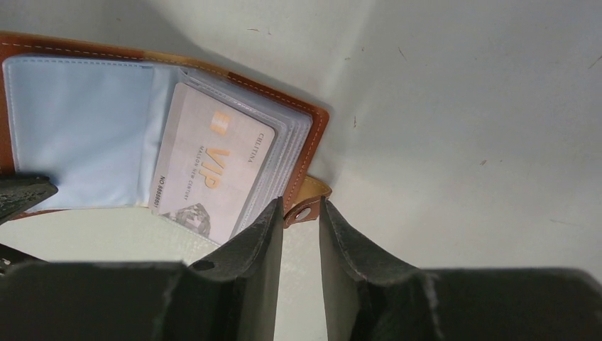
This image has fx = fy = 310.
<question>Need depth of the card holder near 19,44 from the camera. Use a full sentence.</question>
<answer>Looking through the camera, the card holder near 19,44 is about 11.2 centimeters away.</answer>
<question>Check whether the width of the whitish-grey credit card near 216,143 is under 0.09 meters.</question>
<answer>Yes</answer>
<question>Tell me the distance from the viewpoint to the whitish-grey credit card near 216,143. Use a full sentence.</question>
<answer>Looking through the camera, the whitish-grey credit card near 216,143 is about 16.2 centimeters away.</answer>
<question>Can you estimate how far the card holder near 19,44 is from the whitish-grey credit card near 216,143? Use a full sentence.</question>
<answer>distance from the whitish-grey credit card near 216,143 to the card holder near 19,44 is roughly 8.4 centimeters</answer>
